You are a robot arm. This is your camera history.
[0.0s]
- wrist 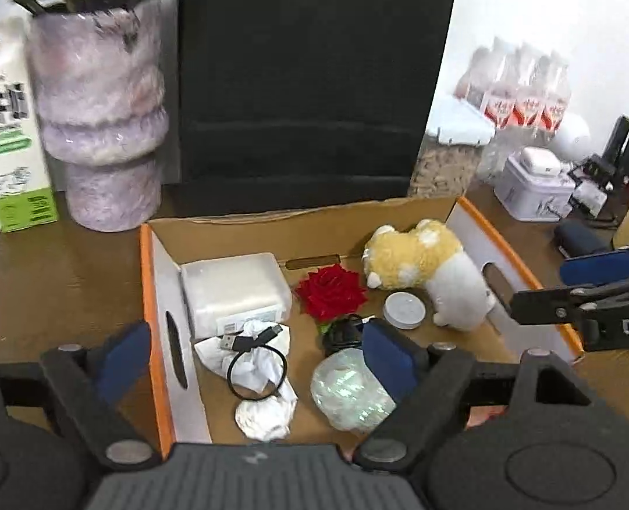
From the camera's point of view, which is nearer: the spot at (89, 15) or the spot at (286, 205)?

Looks like the spot at (89, 15).

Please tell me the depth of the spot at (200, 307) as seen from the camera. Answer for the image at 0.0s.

The camera is 336mm from the spot at (200, 307).

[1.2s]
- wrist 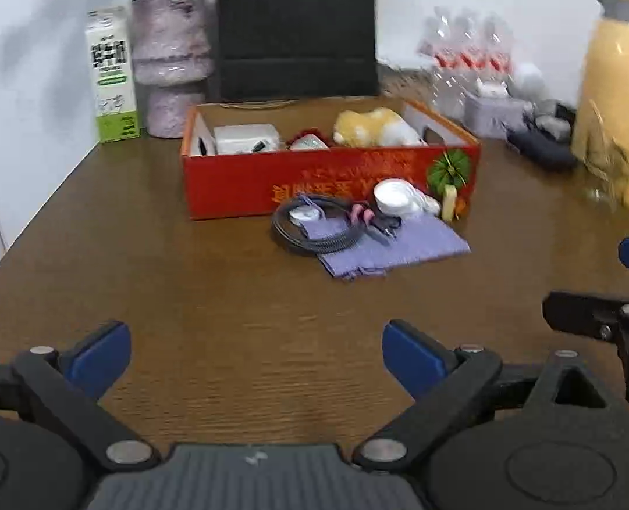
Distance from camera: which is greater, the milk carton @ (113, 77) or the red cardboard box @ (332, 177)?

The milk carton is the farther one.

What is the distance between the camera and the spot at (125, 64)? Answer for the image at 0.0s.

315mm or so.

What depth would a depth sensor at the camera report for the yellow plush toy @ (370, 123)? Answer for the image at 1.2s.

About 586mm.

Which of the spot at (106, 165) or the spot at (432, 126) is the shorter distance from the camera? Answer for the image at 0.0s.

The spot at (106, 165) is nearer the lens.

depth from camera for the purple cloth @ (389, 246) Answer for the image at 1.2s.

I'd say 396mm.

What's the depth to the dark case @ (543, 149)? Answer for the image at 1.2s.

It's roughly 594mm from the lens.

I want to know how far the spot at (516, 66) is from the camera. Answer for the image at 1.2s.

Approximately 750mm.

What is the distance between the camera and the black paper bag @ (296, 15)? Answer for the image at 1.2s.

Somewhere near 593mm.

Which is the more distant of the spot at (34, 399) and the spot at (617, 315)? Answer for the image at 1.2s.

The spot at (617, 315) is farther.

